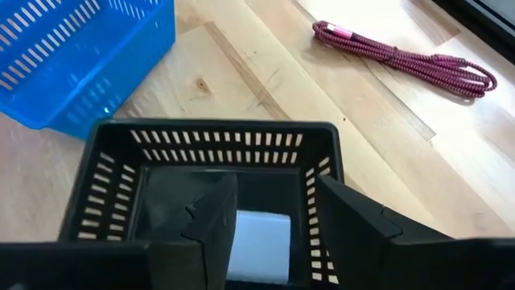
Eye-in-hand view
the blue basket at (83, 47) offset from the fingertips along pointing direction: 17.4 centimeters
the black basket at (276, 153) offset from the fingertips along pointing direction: 8.1 centimeters
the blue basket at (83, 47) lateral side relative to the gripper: left
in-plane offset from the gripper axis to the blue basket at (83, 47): left 18.0 centimeters and up 5.4 centimeters
